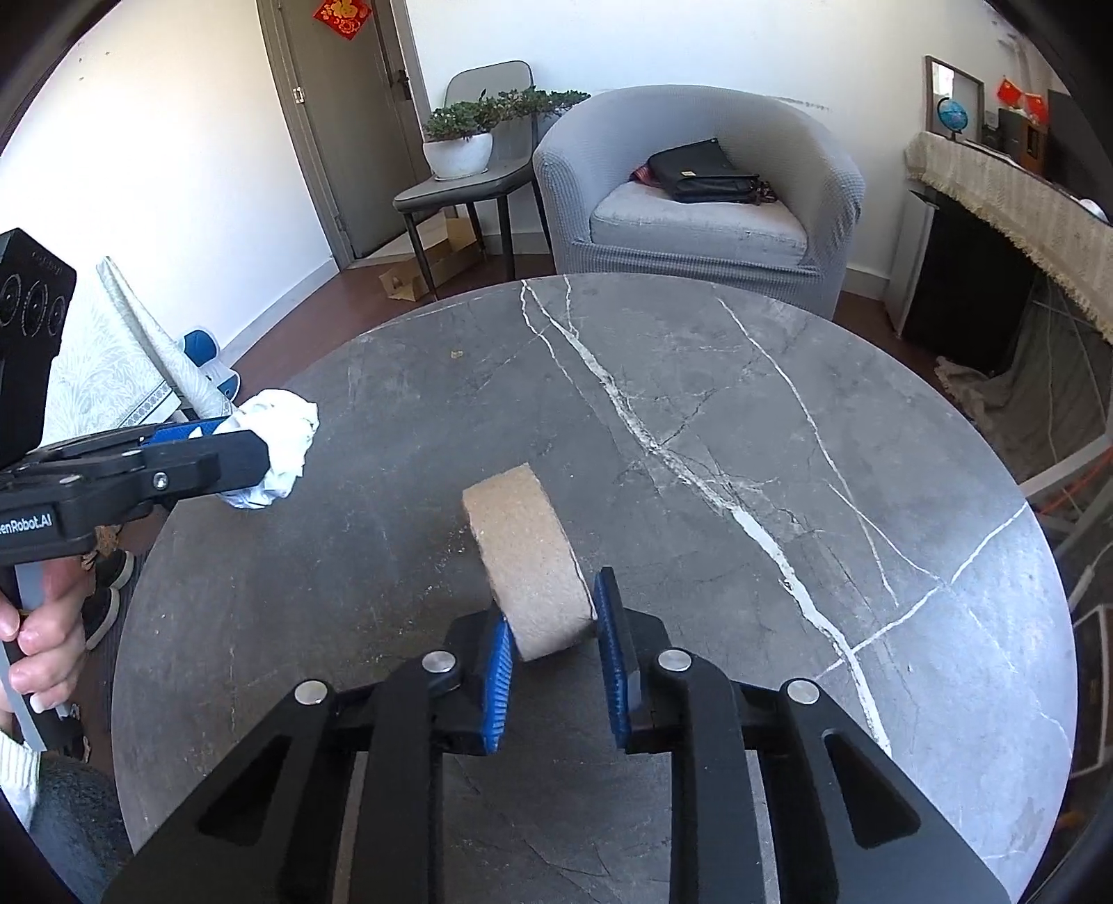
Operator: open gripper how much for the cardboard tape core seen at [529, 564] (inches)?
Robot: ~0.8 inches
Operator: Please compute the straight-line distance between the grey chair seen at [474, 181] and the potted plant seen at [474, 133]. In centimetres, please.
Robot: ~16.4 centimetres
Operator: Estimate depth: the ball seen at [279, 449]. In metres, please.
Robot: ~0.122 metres
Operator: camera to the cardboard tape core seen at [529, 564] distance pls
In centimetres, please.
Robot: ~9.8 centimetres
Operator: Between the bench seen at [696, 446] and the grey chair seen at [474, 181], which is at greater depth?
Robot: the grey chair
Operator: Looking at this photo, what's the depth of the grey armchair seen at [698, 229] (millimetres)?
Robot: ~750 millimetres
